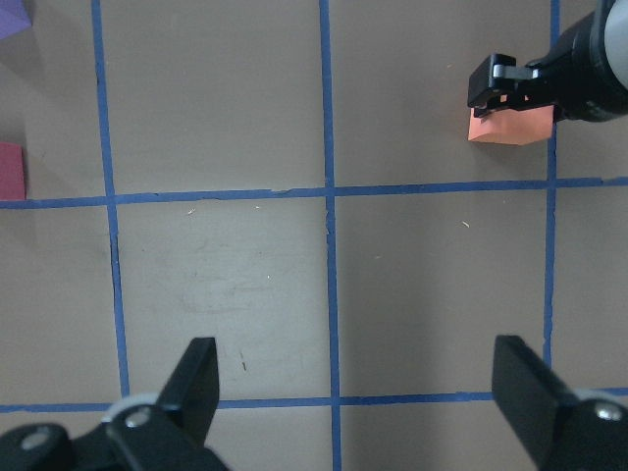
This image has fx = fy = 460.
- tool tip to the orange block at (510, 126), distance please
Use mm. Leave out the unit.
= 349
